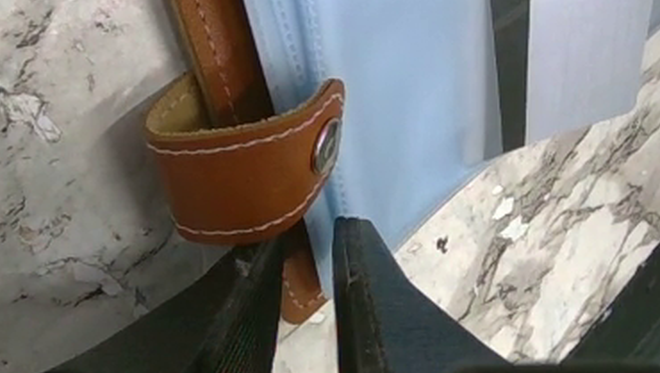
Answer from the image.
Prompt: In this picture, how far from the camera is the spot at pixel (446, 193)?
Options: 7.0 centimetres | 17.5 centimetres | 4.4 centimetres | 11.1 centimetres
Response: 17.5 centimetres

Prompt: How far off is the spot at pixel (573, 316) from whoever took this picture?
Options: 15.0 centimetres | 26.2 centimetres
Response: 26.2 centimetres

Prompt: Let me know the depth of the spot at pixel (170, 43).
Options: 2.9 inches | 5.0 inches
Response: 5.0 inches

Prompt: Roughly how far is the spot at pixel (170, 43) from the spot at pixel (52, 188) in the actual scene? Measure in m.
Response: 0.030 metres

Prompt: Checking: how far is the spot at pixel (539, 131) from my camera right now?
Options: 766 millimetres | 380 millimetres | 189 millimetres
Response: 189 millimetres

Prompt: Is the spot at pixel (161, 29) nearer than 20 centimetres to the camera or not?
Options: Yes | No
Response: Yes

